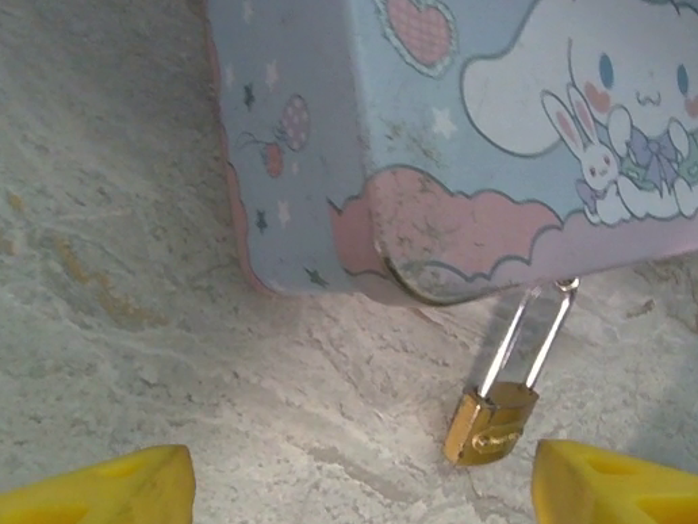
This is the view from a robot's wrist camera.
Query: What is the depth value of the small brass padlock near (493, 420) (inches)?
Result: 6.8 in
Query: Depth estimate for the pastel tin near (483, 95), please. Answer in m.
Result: 0.104 m
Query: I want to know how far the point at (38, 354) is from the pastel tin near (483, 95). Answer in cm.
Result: 11.5 cm
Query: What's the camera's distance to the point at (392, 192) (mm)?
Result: 91 mm
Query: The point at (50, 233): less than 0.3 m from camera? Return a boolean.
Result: true
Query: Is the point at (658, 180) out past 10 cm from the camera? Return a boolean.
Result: true
